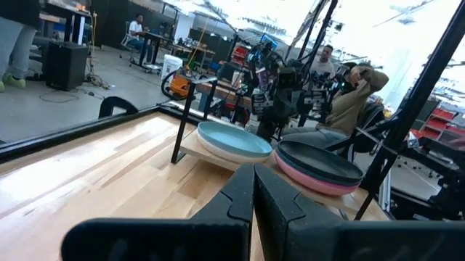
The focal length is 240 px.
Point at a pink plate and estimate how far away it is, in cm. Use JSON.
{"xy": [328, 188], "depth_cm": 45.7}
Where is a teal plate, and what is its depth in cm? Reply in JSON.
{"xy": [241, 138], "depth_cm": 63.3}
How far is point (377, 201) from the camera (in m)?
0.669
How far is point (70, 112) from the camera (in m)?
2.550
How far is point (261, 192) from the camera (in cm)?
8.4
